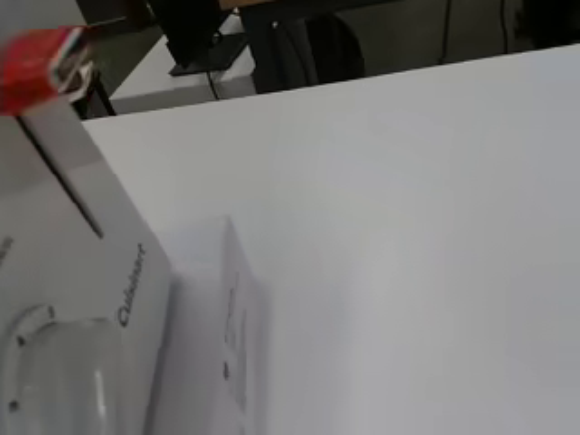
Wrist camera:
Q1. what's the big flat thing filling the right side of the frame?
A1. a white tabletop

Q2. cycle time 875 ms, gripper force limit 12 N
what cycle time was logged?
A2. 875 ms

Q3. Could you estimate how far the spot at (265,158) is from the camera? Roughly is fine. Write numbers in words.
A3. four hundred fifty-four millimetres

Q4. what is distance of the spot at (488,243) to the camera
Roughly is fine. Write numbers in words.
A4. three hundred twenty-five millimetres

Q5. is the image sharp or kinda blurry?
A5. kinda blurry

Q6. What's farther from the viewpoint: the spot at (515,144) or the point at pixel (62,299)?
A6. the spot at (515,144)

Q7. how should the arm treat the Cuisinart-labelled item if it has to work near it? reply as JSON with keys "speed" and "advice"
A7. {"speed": "slow", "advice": "approach gently and avoid knocking or tipping it"}

